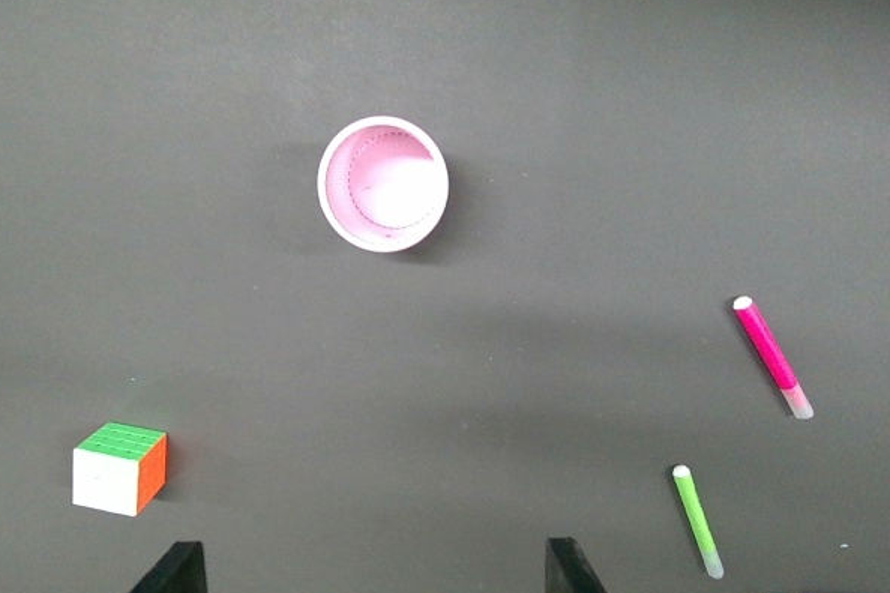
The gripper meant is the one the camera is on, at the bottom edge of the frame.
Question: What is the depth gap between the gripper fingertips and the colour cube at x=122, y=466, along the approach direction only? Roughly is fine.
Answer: Something like 36cm.

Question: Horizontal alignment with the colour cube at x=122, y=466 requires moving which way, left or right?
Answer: Pretty sure it's left.

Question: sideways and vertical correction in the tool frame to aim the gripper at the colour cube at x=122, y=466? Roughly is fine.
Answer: Move 26cm to the left and 7cm down.

